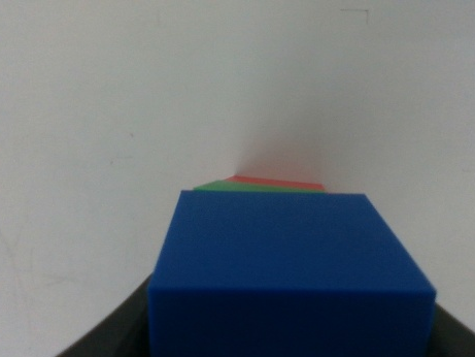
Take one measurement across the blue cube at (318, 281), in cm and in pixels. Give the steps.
True span ~ 5.9 cm
Opposite edges: (150, 281), (428, 281)
Span in the image = 428 - 150 = 278 px
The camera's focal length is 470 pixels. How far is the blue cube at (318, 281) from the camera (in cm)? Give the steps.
Depth = focal length * true span / span in the image = 470 * 5.9 / 278 = 10.0 cm
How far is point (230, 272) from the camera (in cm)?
9.7
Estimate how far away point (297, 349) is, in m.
0.10
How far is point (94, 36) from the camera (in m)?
0.25
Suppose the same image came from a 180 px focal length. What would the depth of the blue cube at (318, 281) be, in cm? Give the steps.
Depth = focal length * true span / span in the image = 180 * 5.9 / 278 = 3.8 cm
